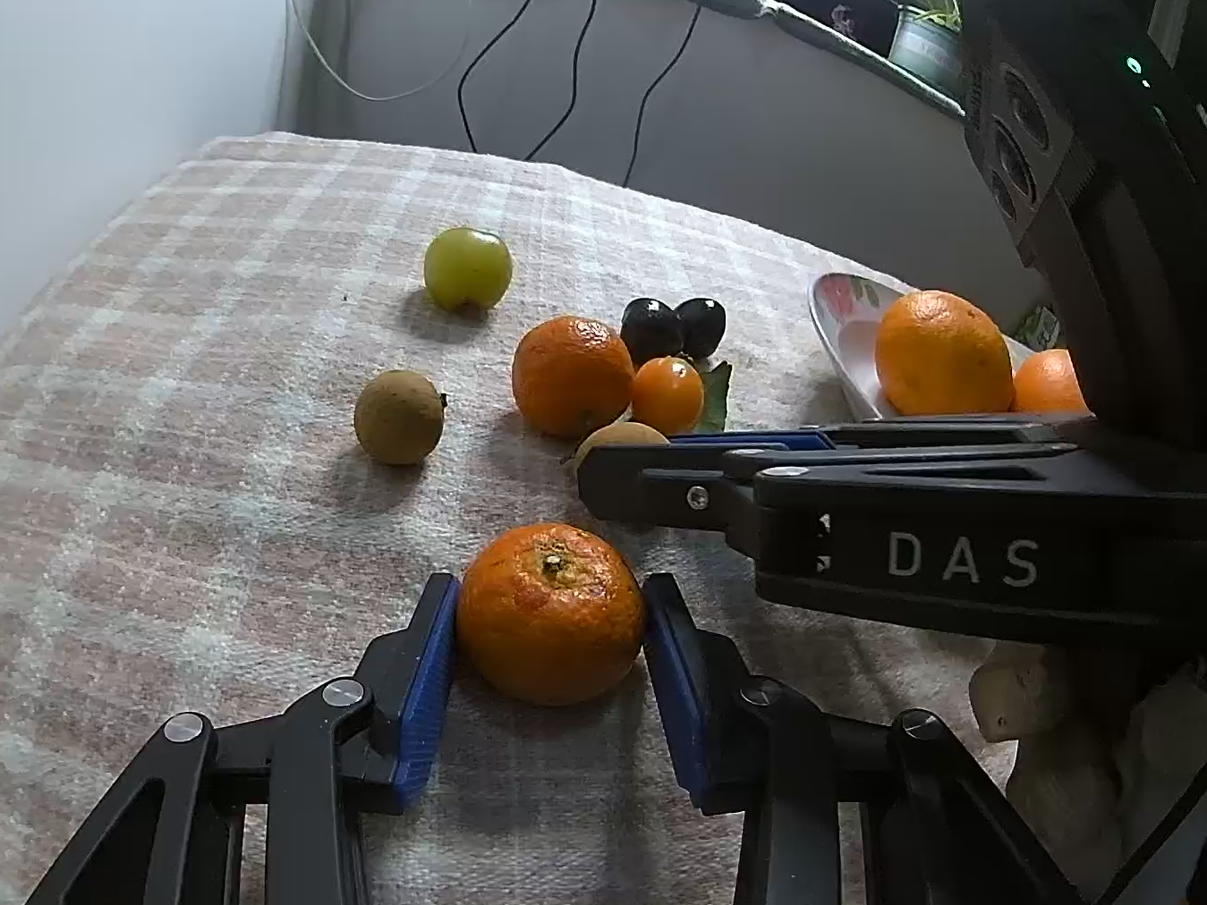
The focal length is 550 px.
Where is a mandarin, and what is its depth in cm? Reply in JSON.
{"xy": [552, 613], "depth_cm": 9.5}
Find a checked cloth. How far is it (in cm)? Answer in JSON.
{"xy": [116, 479], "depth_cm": 11.6}
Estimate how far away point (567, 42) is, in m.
0.452
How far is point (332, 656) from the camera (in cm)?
10.6
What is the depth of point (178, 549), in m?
0.110
